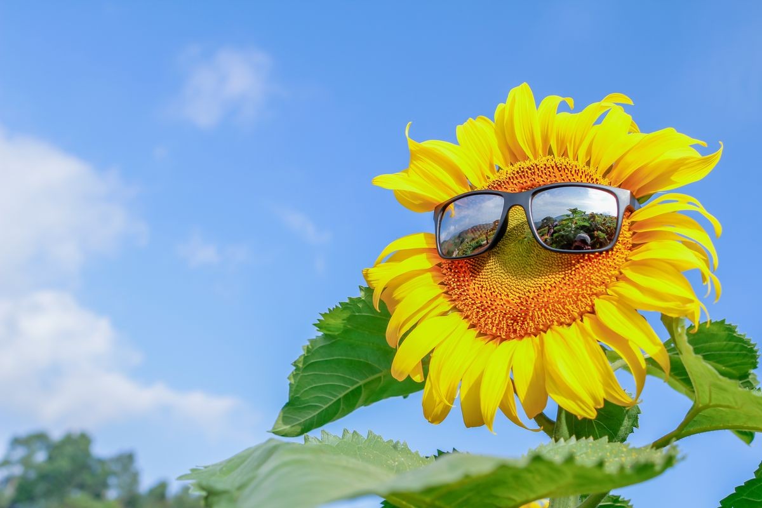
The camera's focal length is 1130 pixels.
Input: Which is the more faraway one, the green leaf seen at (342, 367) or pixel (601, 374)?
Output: the green leaf seen at (342, 367)
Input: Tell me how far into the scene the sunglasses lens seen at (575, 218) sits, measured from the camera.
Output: 75.8 centimeters
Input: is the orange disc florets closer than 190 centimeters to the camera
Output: yes
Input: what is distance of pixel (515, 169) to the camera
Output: 81.5 centimeters
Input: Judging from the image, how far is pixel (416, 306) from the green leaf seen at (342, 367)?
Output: 8.6 centimeters
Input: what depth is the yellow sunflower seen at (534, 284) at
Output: 76.1 centimeters
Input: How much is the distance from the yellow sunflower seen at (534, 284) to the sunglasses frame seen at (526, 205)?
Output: 5.6 centimeters
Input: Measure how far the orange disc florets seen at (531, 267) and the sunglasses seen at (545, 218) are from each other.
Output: 3.5 centimeters
